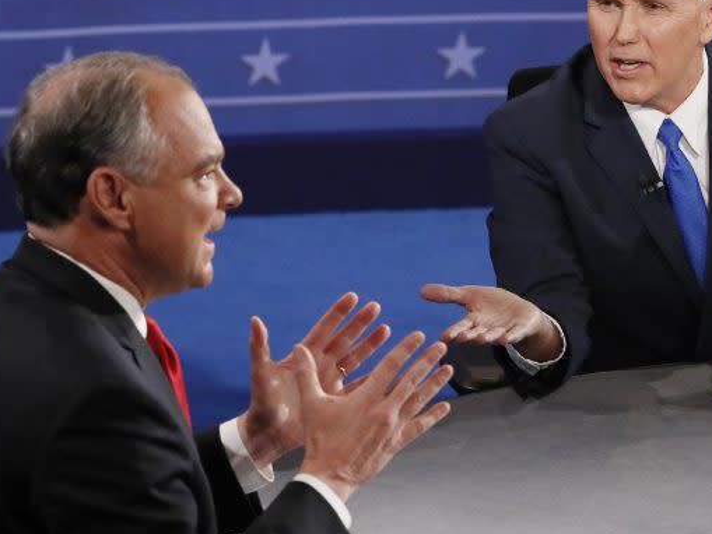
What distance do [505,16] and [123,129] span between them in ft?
32.0

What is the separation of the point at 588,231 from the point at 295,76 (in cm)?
703

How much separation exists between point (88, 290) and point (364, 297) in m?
8.17

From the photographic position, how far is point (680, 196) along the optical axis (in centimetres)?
637

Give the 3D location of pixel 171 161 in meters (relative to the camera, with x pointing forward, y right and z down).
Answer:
(3.75, -0.20, -0.11)

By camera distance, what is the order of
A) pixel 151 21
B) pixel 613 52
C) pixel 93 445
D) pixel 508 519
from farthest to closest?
pixel 151 21, pixel 613 52, pixel 508 519, pixel 93 445

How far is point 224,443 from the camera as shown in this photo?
4.56 metres

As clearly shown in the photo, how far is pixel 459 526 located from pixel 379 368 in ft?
2.25

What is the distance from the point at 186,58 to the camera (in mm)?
13225

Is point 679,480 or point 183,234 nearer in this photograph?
point 183,234

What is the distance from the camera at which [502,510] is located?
4.77 metres

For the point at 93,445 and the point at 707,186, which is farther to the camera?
the point at 707,186

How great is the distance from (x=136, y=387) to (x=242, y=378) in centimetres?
732

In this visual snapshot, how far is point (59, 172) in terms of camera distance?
3.66 m

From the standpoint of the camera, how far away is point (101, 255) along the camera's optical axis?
3.78 metres

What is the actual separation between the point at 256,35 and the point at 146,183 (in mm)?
9557

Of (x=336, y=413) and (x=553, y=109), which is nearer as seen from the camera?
(x=336, y=413)

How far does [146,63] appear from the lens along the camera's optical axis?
12.4 feet

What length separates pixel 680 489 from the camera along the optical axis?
489 centimetres

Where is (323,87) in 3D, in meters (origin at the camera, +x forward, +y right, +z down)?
(13.40, -0.12, -0.68)

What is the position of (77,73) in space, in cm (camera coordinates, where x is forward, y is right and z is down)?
(369, -29, -20)

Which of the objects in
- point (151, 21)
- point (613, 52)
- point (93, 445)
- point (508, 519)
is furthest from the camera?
point (151, 21)

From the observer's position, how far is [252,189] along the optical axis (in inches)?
540
